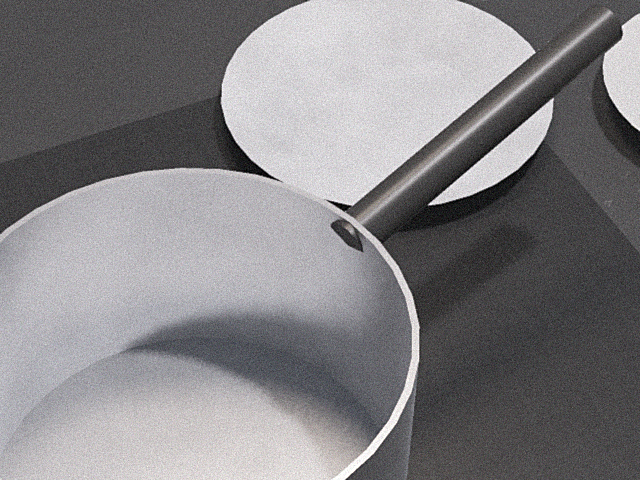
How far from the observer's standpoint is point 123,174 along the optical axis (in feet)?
3.054

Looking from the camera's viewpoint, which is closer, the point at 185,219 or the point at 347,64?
the point at 185,219

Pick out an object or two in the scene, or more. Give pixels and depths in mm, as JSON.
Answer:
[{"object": "plate", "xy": [370, 92], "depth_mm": 972}]

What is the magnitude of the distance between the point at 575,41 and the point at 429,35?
0.219 meters

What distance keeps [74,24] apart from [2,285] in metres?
0.313

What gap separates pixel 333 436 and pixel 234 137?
20.3 centimetres

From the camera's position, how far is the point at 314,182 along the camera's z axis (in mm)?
905

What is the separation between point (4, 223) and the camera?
905 millimetres

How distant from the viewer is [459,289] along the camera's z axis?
34.28 inches

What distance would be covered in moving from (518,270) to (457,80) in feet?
0.488

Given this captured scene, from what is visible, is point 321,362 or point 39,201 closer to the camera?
point 321,362

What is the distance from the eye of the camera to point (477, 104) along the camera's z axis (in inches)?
30.57

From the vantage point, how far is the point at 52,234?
29.97 inches

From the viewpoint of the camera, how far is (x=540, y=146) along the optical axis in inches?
37.24

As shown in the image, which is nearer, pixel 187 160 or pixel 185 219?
pixel 185 219

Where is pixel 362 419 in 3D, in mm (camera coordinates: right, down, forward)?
(20, 86, 807)

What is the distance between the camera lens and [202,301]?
825 mm

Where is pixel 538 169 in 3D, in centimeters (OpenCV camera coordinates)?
(12.1, -3.9, 93.3)
